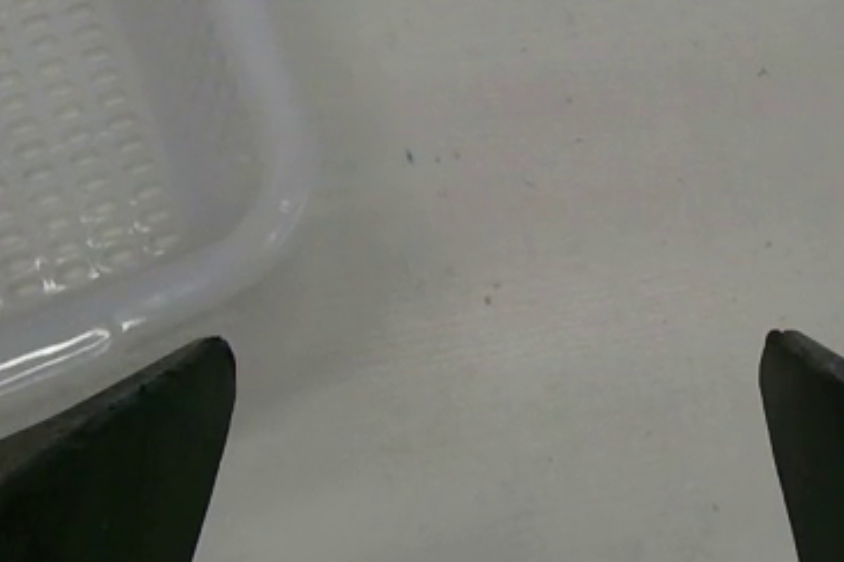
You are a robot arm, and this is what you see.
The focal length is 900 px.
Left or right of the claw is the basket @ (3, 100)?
left
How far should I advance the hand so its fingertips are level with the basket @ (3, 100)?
161 millimetres
